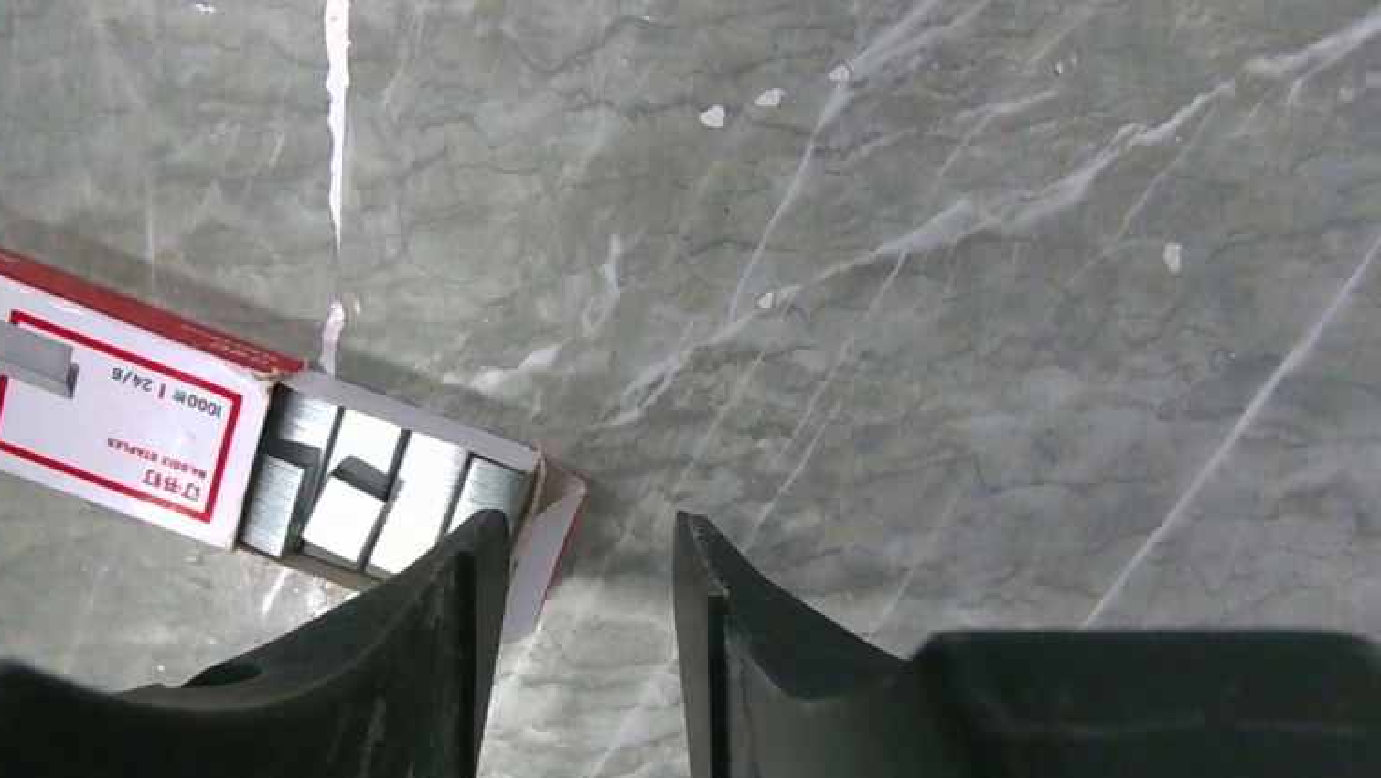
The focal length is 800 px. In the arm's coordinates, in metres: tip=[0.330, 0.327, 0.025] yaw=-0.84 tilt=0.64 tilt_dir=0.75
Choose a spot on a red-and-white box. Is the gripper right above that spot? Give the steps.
Red-and-white box: pixel (42, 376)
Going straight down, the gripper lands at: (594, 506)
Error right in the picture ≈ -0.099 m
Error up in the picture ≈ 0.031 m
Picture right, in the arm's axes = (cos(yaw), sin(yaw)) = (cos(-0.84), sin(-0.84)) = (0.667, -0.745)
Picture up, in the arm's axes = (-sin(yaw), cos(yaw)) = (0.745, 0.667)
Move = error right × picture right + error up × picture up = -0.099 × (0.667, -0.745) + 0.031 × (0.745, 0.667) = (-0.043, 0.094) m
New position = tip + move = (0.330, 0.327) + (-0.043, 0.094) = (0.287, 0.421) m
Distance to move = √((-0.043)² + 0.094²) = 0.103 m
Lined up (within 0.02 m)? 0.103 ≥ 0.02, so no
